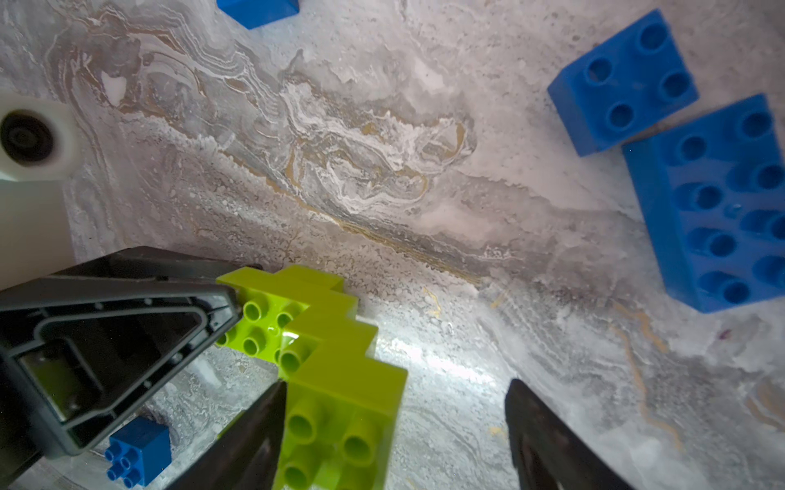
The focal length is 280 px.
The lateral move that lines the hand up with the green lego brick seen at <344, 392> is 1.4 centimetres left.
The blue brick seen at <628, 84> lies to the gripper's right.
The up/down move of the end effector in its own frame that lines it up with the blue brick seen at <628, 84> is 9.0 centimetres up.
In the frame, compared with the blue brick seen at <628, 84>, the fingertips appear lower.
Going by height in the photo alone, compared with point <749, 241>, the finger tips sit lower.
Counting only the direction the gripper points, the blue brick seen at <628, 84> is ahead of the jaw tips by 4.4 centimetres.
